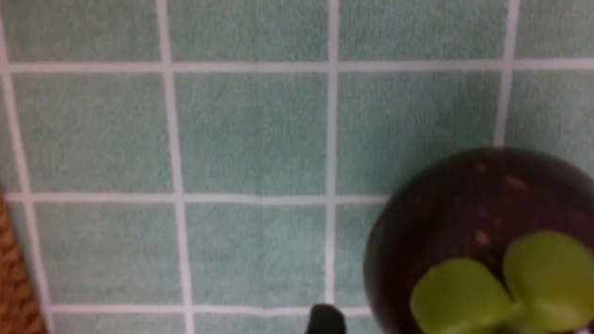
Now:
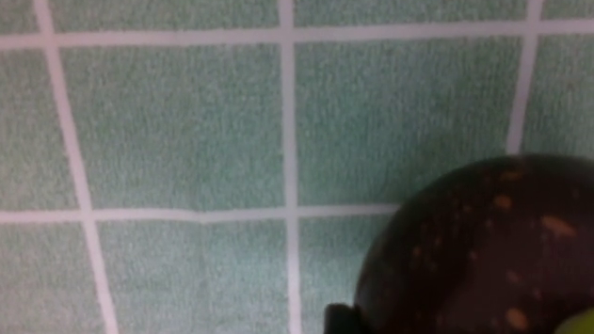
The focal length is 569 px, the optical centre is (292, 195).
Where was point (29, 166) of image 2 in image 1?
[141, 158]
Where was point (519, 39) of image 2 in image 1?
[498, 72]
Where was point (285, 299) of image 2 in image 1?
[322, 272]
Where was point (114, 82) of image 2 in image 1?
[209, 98]
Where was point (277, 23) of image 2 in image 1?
[326, 58]
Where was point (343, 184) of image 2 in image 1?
[370, 178]
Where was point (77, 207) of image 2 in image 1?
[172, 191]
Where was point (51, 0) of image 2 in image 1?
[172, 39]
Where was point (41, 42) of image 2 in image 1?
[161, 68]
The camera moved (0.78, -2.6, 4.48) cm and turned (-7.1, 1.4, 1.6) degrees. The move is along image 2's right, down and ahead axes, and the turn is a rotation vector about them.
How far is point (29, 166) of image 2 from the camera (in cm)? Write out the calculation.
Match in image 1: (141, 158)
Lens distortion: small
Without the rotation = (141, 158) rotated by (7.1, -1.4, -1.6) degrees = (122, 90)
Parallax in x = 122 - 29 = 93 px
Pixels from centre = 122 - 292 = -170 px
Depth = (focal length * move right - pixels from centre * move ahead) / parallax = (569 * 0.78 - (-170) * 4.48) / 93 = (443.82 - (-761.6)) / 93 = 1205.42 / 93 = 13.0 cm
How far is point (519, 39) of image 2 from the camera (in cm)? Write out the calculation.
Match in image 1: (498, 72)
Lens distortion: small
Without the rotation = (498, 72) rotated by (7.1, -1.4, -1.6) degrees = (485, -9)
Parallax in y = -9 - 39 = -48 px
Pixels from centre = -9 - 195 = -204 px
Depth = (focal length * move down - pixels from centre * move ahead) / parallax = (569 * (-2.6) - (-204) * 4.48) / (-48) = (-1479.4 - (-913.92)) / (-48) = -565.48 / (-48) = 11.8 cm
